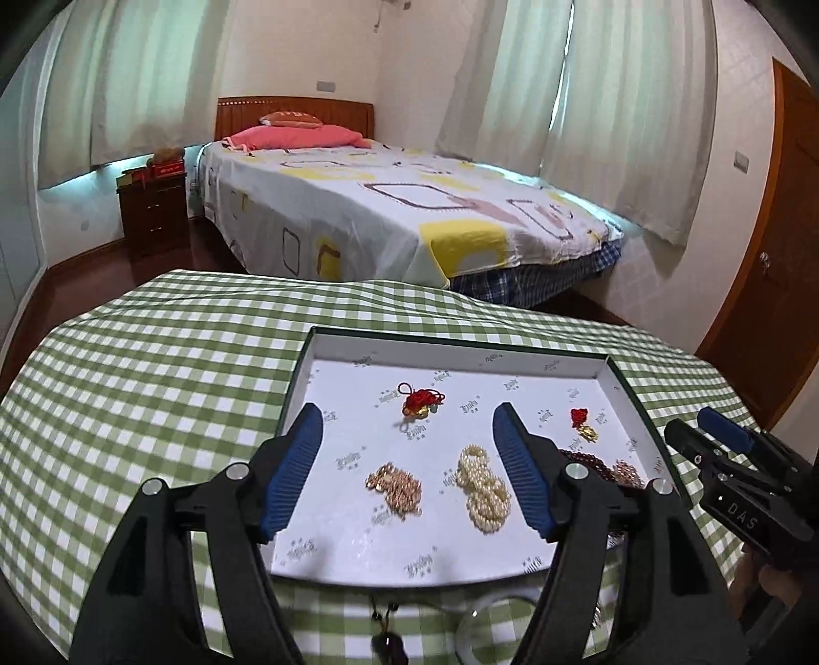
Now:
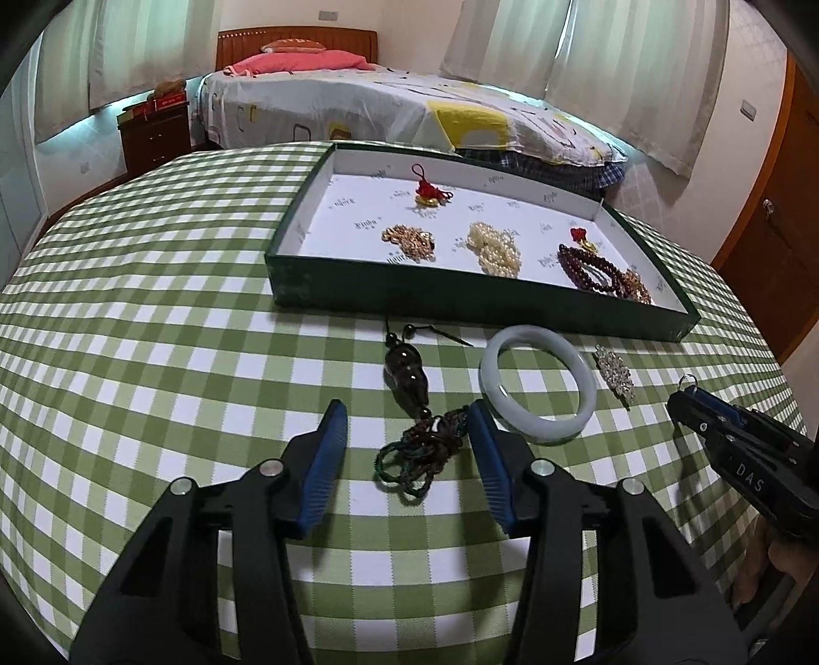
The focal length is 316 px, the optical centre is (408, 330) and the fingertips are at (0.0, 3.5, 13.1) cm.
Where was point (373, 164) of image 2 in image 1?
[357, 351]
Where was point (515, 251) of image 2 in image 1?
[504, 502]
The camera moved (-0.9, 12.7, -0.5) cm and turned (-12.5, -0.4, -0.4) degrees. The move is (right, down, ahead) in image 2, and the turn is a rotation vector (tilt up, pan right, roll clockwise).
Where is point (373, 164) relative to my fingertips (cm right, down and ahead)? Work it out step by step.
Match in image 1: (357, 351)
Lens distortion: too large to triangulate
Estimated depth ≈ 29.4 cm
Right of the camera ≈ -3.7 cm
Down from the camera ≈ -17.1 cm
Offset = (right, down, depth) - fingertips = (-3.7, -17.1, 29.4) - (0.0, 3.5, 13.1) = (-3.7, -20.6, 16.3) cm
Would the fingertips close on that exact spot? no
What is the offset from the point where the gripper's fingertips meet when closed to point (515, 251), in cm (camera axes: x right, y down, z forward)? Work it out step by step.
Match in image 1: (504, 502)
Lens distortion: too large to triangulate
Estimated depth ≈ 21.3 cm
Right of the camera ≈ 7.6 cm
Down from the camera ≈ -5.7 cm
Offset = (right, down, depth) - fingertips = (7.6, -5.7, 21.3) - (0.0, 3.5, 13.1) = (7.6, -9.2, 8.2) cm
Would the fingertips close on that exact spot? no
